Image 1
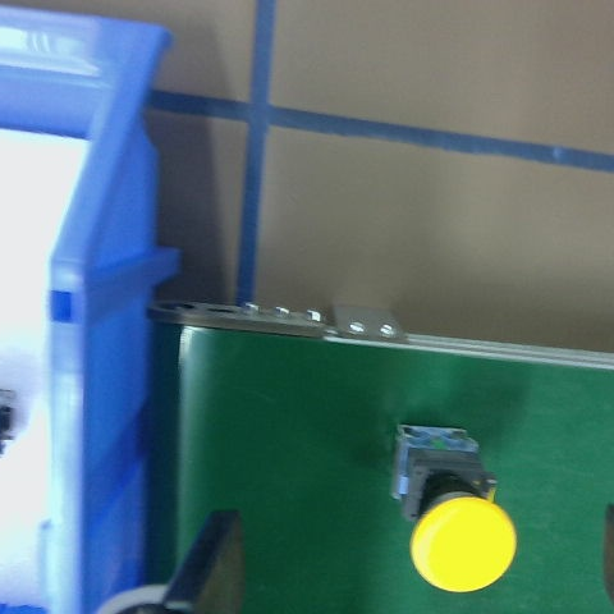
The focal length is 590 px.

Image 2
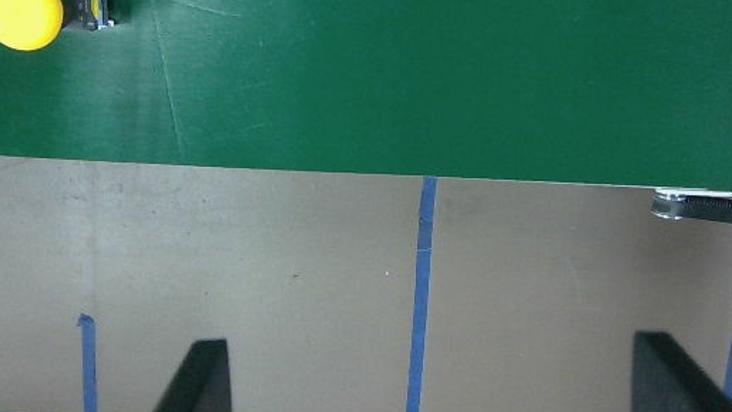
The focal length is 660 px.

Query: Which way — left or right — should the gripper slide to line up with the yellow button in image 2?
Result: left
